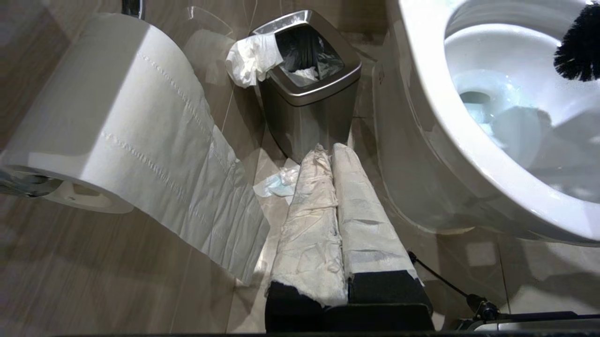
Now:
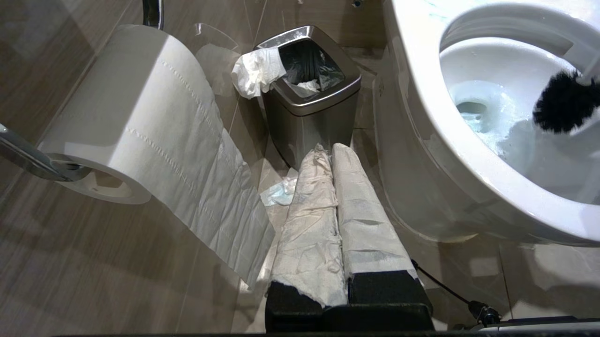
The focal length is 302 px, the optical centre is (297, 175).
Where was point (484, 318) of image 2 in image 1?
[483, 312]
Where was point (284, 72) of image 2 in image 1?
[281, 59]
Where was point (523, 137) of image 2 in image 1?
[528, 129]
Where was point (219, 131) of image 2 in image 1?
[210, 129]
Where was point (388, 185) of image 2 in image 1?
[387, 176]
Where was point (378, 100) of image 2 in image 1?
[378, 88]
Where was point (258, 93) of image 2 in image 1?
[253, 82]
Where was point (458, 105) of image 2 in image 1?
[461, 94]
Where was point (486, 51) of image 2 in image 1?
[492, 38]
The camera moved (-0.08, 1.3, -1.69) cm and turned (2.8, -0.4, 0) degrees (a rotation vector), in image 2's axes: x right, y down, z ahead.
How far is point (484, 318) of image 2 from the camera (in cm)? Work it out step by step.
Match in image 1: (483, 312)
Lens distortion: small
Without the rotation = (483, 312) rotated by (-2.8, 0.4, 0) degrees = (490, 331)
Disparity in y = 331 − 318 = 13 px
Pixels from centre = 331 − 175 = 156 px
Depth = (focal length × move down − pixels from centre × move ahead) / disparity = (302 × 1.3 − 156 × (-1.69)) / 13 = (392.6 − (-263.64)) / 13 = 656.24 / 13 = 50.5 cm
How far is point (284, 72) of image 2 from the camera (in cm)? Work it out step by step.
Match in image 1: (281, 59)
Lens distortion: small
Without the rotation = (281, 59) rotated by (-2.8, 0.4, 0) degrees = (283, 76)
Disparity in y = 76 − 72 = 4 px, too small to triangulate
Depth ≈ 60.4 cm
